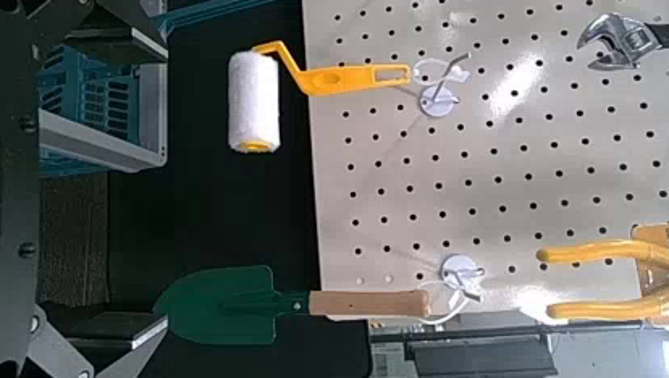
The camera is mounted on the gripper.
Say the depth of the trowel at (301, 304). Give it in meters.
0.265 m.
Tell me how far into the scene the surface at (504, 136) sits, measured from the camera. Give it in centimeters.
34.8 cm.
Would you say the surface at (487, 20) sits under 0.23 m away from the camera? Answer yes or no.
No.
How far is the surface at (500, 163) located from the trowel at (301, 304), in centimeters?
23.4 cm.
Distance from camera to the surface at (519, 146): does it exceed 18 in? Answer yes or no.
No.
